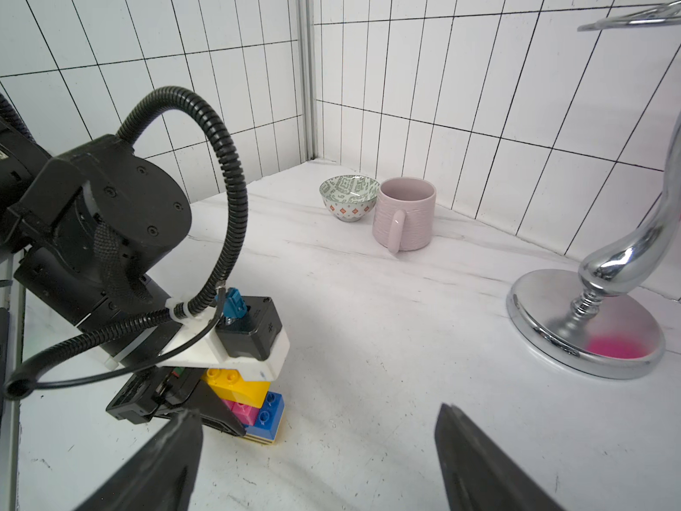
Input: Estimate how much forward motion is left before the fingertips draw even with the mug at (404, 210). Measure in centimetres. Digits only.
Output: 36.6
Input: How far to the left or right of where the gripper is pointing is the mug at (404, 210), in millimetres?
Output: 130 right
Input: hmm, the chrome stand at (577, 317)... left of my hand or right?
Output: right
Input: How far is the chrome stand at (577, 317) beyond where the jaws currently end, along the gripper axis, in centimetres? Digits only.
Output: 22.1
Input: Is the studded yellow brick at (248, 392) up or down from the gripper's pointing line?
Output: down
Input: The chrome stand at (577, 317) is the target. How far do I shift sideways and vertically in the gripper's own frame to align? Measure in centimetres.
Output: 30.9 right / 12.3 down
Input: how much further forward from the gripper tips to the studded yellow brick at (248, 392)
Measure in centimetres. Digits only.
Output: 10.2
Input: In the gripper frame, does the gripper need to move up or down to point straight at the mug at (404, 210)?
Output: down
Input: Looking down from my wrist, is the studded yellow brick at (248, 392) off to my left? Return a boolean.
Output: true
